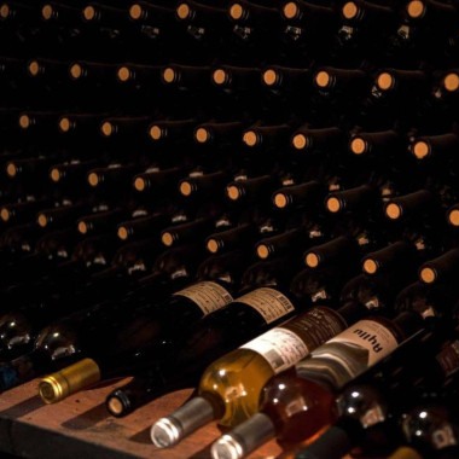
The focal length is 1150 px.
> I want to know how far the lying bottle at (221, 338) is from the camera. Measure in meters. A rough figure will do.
1.3m.
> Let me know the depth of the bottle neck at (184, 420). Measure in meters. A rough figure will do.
1.1m.
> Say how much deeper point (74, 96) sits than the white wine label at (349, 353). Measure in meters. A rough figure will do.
0.4m.
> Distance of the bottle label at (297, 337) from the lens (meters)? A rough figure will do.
1.2m.
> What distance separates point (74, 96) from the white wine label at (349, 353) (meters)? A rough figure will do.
0.6m.
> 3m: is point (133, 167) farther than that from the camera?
No.
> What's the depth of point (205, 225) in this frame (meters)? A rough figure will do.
1.5m.
